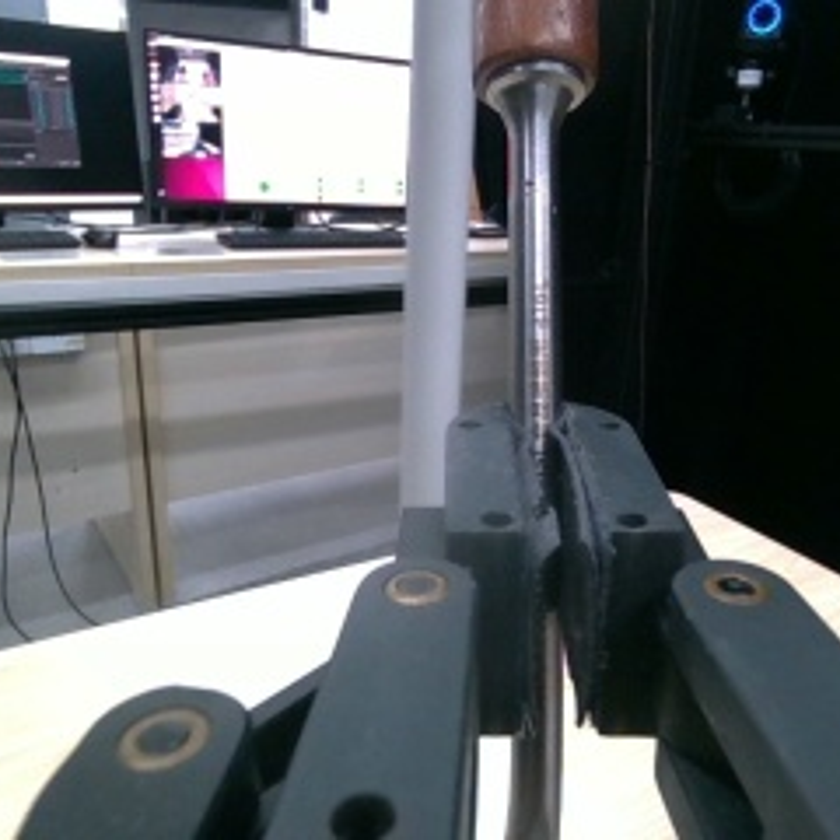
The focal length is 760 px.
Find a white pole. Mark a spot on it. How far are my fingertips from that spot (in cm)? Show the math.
Where the fingertips would meet: at (528, 470), depth ≈ 11.4 cm
White pole: at (439, 264), depth ≈ 22.6 cm
Forward = object depth - fingertip depth = 22.6 - 11.4 = 11.2 cm
Right of the fingertips ≈ -1.7 cm
Down from the fingertips ≈ -5.4 cm
Straight-line distance = √(forward² + right² + down²) = √(11.2² + (-1.7)² + (-5.4)²) = 12.5 cm
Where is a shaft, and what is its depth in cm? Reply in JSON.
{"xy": [530, 264], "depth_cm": 11.1}
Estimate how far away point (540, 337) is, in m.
0.110
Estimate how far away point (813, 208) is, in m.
1.308
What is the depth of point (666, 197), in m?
1.439
